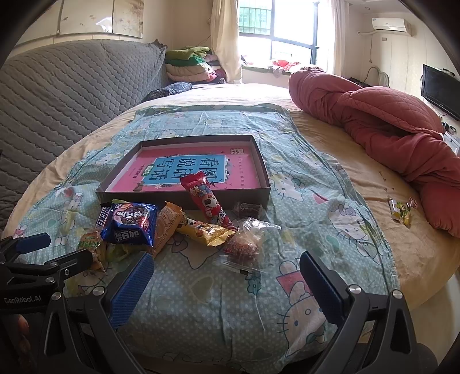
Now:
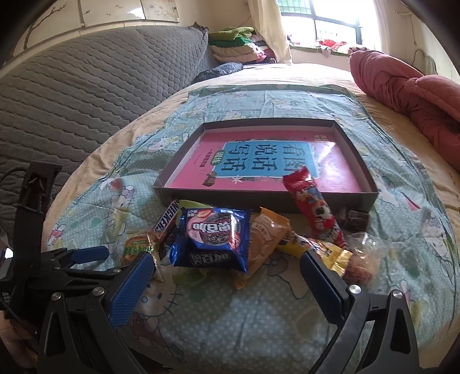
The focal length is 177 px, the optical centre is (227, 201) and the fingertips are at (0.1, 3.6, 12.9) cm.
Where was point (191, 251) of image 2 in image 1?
[115, 230]
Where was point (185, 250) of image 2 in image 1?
[111, 230]
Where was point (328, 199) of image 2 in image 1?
[220, 195]
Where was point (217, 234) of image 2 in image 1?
[132, 218]
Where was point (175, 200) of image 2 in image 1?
[111, 200]
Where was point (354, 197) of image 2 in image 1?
[247, 193]
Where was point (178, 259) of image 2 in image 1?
[106, 236]
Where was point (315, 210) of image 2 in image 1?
[204, 201]
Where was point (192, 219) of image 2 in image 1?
[117, 209]
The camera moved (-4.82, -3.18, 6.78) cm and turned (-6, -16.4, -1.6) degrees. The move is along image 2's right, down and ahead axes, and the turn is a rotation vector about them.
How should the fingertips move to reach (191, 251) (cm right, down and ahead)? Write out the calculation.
Same point in image 1: (115, 230)
Lens distortion: large, but it mostly cancels out here
With the camera's turn undone = (115, 230) rotated by (6, 16.4, 1.6) degrees = (177, 207)
Shift in y = 207 - 251 = -44 px
Pixels from centre = 207 - 201 = 6 px
Depth = (focal length × move down - pixels from centre × move ahead) / shift = (177 × (-3.18) - 6 × 6.78) / (-44) = (-562.86 - 40.68) / (-44) = -603.54 / (-44) = 13.7 cm
Right of the camera ≈ -2.9 cm
Down from the camera ≈ 4.0 cm
From the fingertips = (right, down, depth) - fingertips = (-2.9, 4.0, 13.7) - (0.1, 3.6, 12.9) = (-3.0, 0.4, 0.8) cm
Would closing now pinch that exact spot? maybe
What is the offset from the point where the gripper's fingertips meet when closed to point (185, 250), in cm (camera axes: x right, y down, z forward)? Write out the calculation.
Same point in image 1: (111, 230)
Lens distortion: large, but it mostly cancels out here
With the camera's turn undone = (111, 230) rotated by (6, 16.4, 1.6) degrees = (174, 207)
Shift in y = 207 - 250 = -43 px
Pixels from centre = 207 - 201 = 6 px
Depth = (focal length × move down - pixels from centre × move ahead) / shift = (177 × (-3.18) - 6 × 6.78) / (-43) = (-562.86 - 40.68) / (-43) = -603.54 / (-43) = 14.0 cm
Right of the camera ≈ -3.5 cm
Down from the camera ≈ 4.1 cm
From the fingertips = (right, down, depth) - fingertips = (-3.5, 4.1, 14.0) - (0.1, 3.6, 12.9) = (-3.6, 0.5, 1.1) cm
Would closing now pinch that exact spot? maybe
